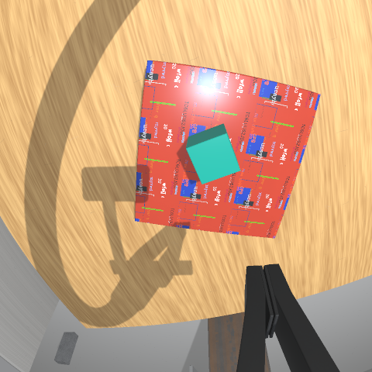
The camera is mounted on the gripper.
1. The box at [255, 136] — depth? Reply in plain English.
25.7 centimetres or so.
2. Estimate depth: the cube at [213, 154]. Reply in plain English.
22.9 centimetres, roughly.
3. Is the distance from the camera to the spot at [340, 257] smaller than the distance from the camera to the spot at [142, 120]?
nope
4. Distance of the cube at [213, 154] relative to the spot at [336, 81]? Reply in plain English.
They're about 17.0 centimetres apart.
